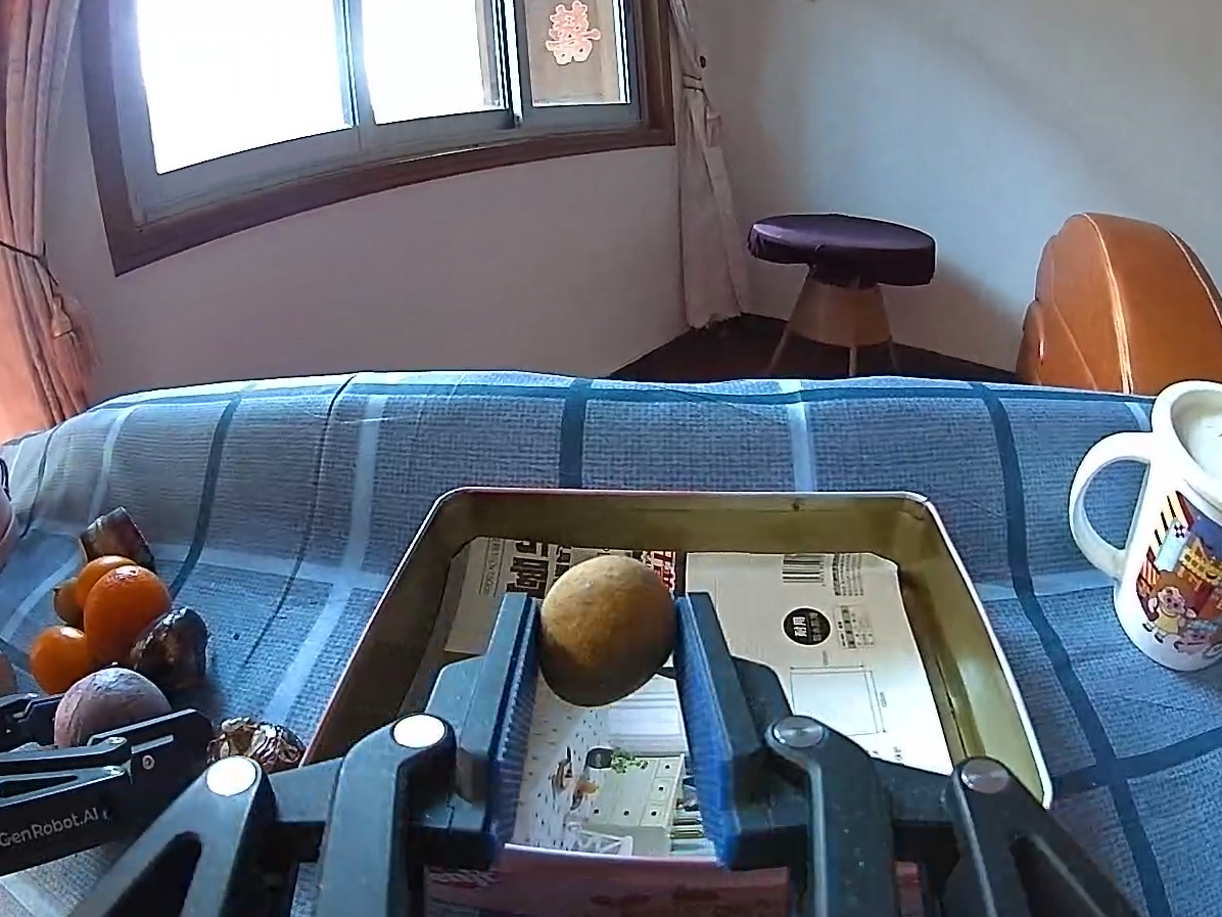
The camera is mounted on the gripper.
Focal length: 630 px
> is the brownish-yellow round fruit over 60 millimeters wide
No.
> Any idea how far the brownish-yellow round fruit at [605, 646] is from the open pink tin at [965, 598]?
149 millimeters.
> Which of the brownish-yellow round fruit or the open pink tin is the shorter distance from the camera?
The brownish-yellow round fruit.
